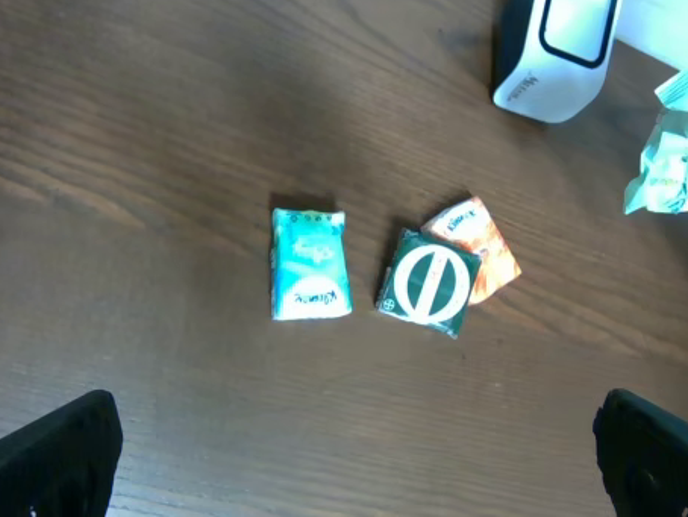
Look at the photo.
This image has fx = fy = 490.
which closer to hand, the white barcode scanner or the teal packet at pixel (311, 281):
The teal packet.
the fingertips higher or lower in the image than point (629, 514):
Higher.
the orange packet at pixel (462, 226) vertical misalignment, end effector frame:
8.6 cm down.
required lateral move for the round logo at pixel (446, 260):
Right.
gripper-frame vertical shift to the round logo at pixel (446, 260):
9.6 cm down.
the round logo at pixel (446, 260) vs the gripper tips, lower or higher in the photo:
Higher.
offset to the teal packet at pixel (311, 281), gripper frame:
2.9 cm to the left / 9.5 cm down / 21.5 cm forward.
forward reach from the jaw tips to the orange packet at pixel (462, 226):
28.5 cm.
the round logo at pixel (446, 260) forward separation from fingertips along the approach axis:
24.8 cm.
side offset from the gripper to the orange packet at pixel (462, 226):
8.5 cm to the right.
